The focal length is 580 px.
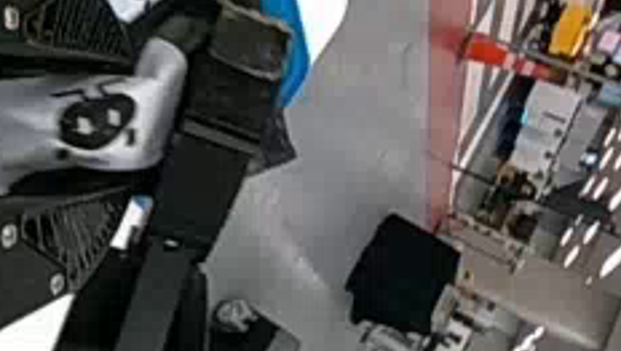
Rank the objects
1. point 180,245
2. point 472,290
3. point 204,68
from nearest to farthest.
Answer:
point 204,68, point 180,245, point 472,290

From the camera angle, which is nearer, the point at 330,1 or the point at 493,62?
the point at 330,1

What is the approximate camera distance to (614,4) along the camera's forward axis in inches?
346.44

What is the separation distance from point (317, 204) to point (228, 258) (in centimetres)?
82.6

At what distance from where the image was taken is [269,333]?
264.3cm

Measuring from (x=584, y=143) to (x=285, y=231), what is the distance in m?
7.26

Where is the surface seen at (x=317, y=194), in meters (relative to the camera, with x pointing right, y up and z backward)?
(0.039, -0.103, -3.388)

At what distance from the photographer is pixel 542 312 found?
7.16 metres

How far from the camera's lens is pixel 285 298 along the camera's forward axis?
3674 mm

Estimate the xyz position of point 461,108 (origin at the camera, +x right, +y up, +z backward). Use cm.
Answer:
(153.9, 68.8, -585.3)

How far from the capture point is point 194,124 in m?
0.18

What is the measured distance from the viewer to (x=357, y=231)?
178.51 inches

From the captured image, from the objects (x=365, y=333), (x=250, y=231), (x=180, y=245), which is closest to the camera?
(x=180, y=245)

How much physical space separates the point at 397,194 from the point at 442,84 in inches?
40.59

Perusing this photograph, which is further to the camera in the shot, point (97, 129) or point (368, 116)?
point (368, 116)

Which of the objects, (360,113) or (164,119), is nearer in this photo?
(164,119)

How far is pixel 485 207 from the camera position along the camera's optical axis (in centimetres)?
867.1

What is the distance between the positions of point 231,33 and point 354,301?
5.02m

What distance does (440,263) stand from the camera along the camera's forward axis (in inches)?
191.31

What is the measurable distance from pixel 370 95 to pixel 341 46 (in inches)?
26.64

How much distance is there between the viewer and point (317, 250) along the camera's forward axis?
383.0cm

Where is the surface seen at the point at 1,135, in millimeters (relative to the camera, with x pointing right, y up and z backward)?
(-94, 12, -175)

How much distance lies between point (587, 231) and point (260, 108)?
933.2 centimetres
